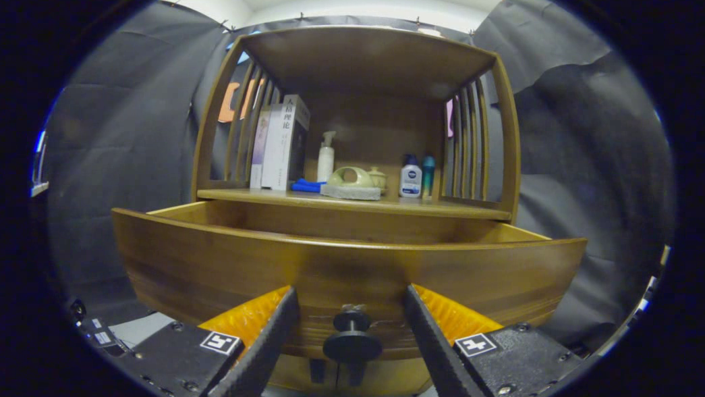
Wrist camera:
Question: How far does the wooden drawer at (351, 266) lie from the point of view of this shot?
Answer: Looking through the camera, the wooden drawer at (351, 266) is about 137 mm away.

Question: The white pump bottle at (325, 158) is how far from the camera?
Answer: Judging by eye, the white pump bottle at (325, 158) is 590 mm from the camera.

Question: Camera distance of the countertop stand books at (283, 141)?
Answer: Judging by eye, the countertop stand books at (283, 141) are 474 mm from the camera.

